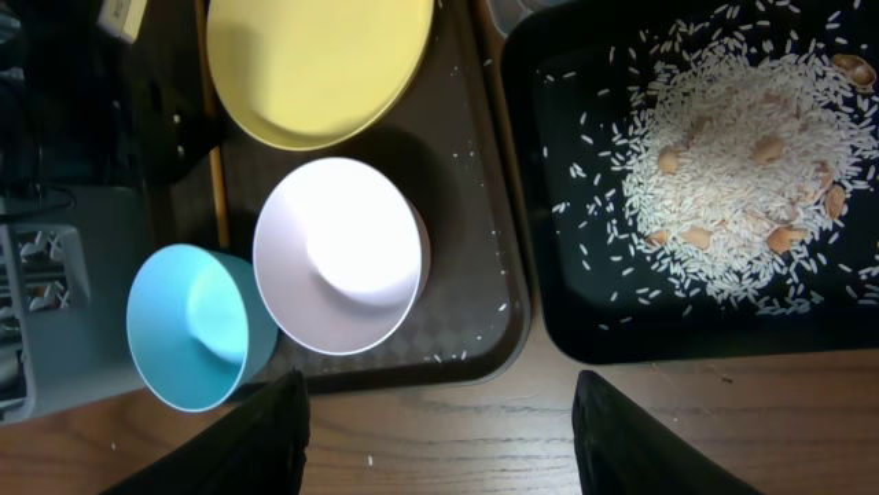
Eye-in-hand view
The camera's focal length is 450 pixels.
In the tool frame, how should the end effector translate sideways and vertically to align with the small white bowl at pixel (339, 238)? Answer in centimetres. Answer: 6.9 to the left, 5.5 down
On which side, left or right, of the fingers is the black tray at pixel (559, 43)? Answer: right
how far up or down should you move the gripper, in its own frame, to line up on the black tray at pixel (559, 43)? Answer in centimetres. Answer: 7.1 up
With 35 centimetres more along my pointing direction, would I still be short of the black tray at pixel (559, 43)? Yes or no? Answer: No.
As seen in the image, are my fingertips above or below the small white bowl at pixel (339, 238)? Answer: Below.
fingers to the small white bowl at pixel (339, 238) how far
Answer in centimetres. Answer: 23.2
